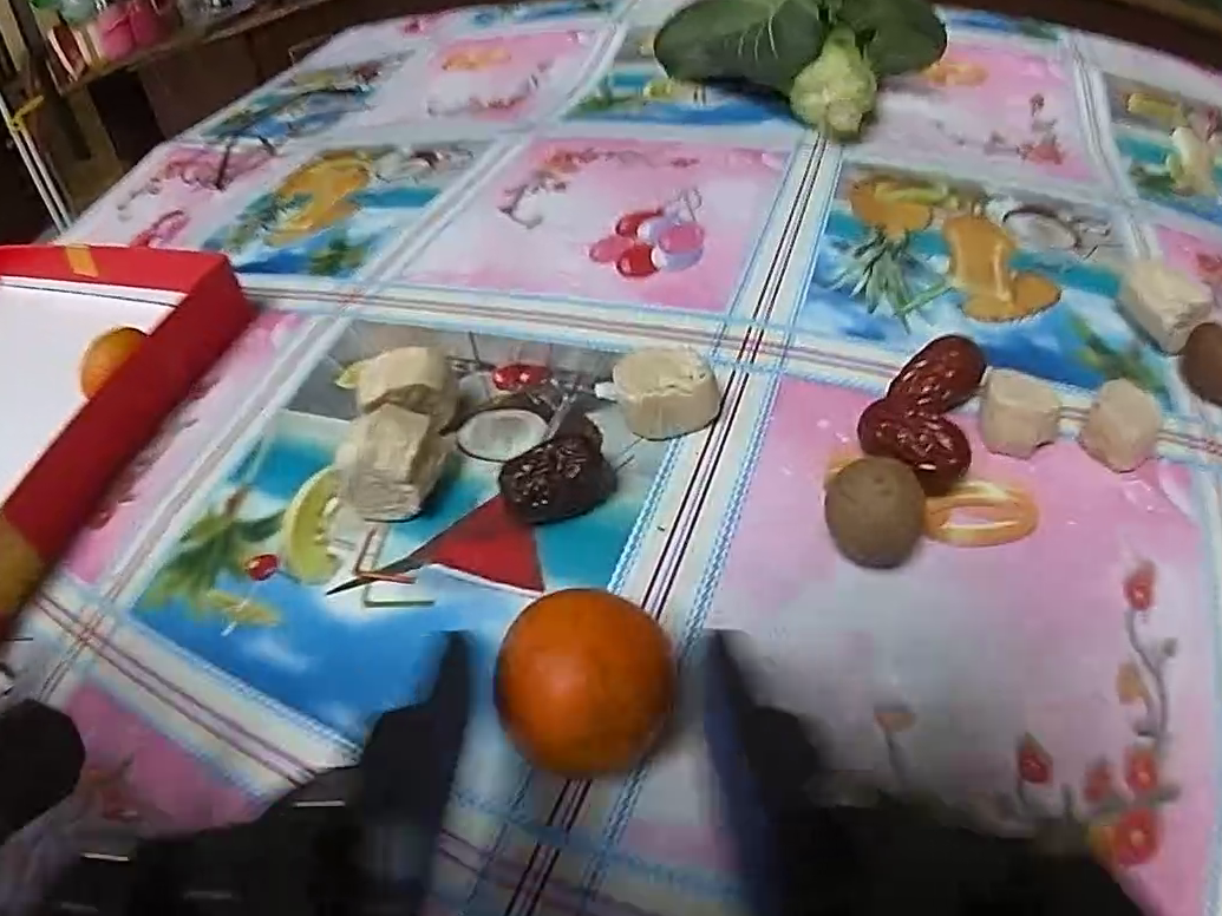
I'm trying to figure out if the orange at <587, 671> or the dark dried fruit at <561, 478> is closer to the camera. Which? The orange.
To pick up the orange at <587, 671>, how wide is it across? 3.0 centimetres.
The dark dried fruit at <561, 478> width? 2.5 centimetres.
